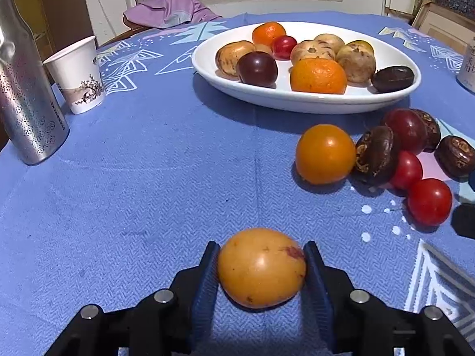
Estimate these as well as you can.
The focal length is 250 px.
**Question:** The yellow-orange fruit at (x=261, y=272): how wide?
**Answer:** 3.9 centimeters

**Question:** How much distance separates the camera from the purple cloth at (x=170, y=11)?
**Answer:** 81.4 centimeters

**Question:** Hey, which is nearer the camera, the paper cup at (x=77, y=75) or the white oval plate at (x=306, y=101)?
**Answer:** The white oval plate

